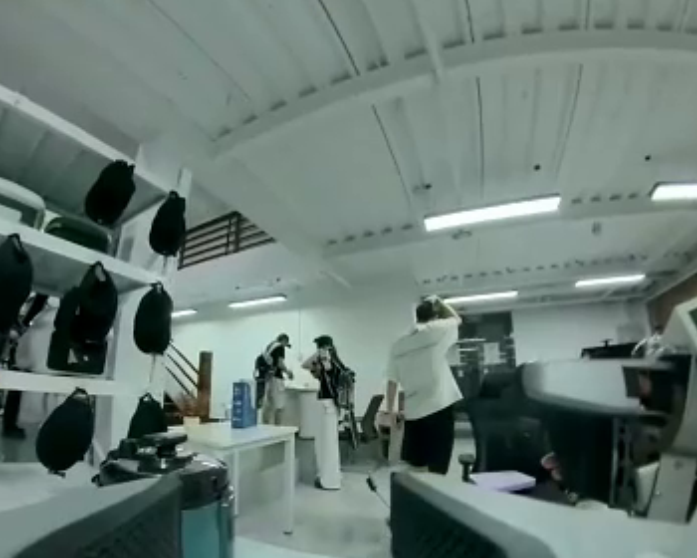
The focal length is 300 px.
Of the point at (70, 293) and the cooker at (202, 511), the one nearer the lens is the cooker at (202, 511).
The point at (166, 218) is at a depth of 1.04 m.
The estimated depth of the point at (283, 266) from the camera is 4.74 m.
